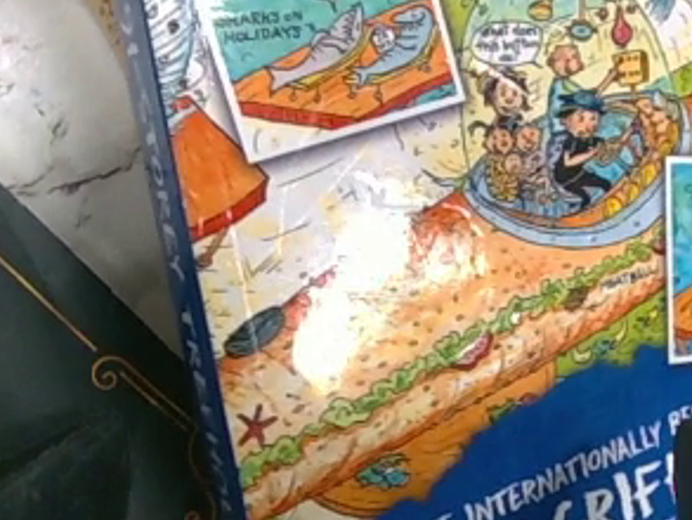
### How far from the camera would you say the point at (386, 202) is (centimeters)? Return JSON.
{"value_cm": 14.4}

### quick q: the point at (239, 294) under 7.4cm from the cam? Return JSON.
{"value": false}

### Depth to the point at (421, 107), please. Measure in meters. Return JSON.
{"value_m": 0.147}

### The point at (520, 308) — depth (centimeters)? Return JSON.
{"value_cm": 15.3}

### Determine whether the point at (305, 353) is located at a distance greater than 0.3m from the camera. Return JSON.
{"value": false}

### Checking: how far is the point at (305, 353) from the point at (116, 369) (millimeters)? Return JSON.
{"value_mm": 28}

